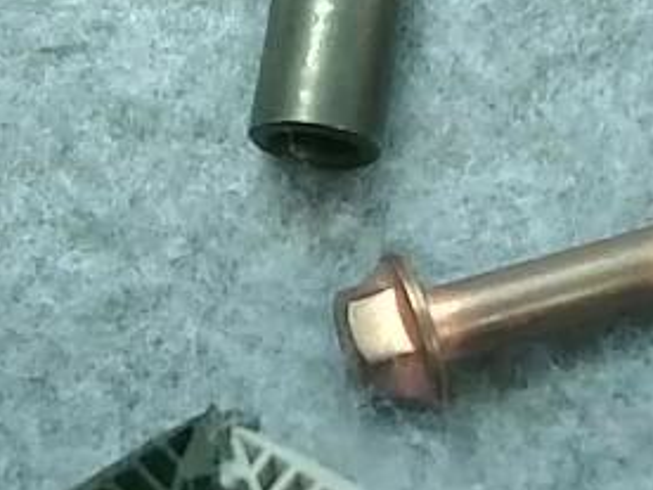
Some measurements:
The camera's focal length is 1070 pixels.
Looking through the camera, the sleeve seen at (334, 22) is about 137 mm away.
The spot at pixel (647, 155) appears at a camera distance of 147 mm.
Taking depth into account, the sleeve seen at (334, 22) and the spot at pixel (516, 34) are 29 mm apart.
